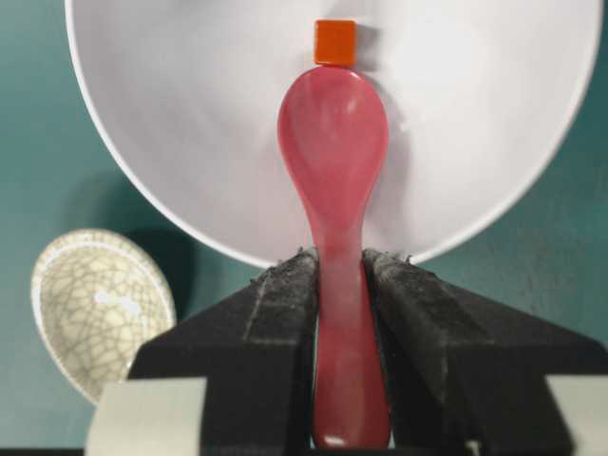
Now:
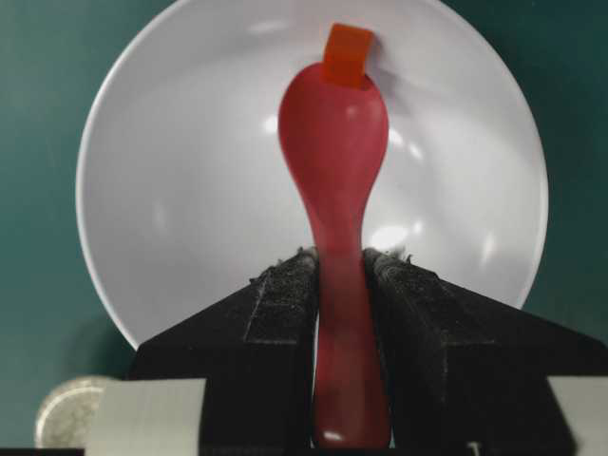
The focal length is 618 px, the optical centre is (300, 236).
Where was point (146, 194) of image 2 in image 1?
[150, 15]
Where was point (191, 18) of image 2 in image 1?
out of view
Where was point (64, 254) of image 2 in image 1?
[62, 99]
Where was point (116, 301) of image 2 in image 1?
[114, 128]
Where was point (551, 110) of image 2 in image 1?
out of view
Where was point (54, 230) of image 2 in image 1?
[52, 71]
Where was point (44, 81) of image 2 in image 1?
out of view
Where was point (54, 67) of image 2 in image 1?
out of view
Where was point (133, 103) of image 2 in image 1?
out of view
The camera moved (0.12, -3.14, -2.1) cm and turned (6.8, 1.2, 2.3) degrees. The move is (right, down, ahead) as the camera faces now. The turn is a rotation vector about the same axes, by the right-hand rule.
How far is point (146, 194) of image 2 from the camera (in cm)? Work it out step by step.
Match in image 1: (150, 15)
Lens distortion: small
Without the rotation = (150, 15) rotated by (-6.8, -1.2, -2.3) degrees = (134, 100)
Parallax in y = 100 - 194 = -94 px
Pixels from centre = 100 - 236 = -136 px
Depth = (focal length · move down - pixels from centre · move ahead) / parallax = (618 · (-3.14) - (-136) · (-2.1)) / (-94) = (-1940.52 - 285.6) / (-94) = -2226.12 / (-94) = 23.7 cm
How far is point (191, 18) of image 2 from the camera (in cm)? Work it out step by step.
Match in image 1: out of view, so can't triangulate
Depth by eye ≈ 20.2 cm
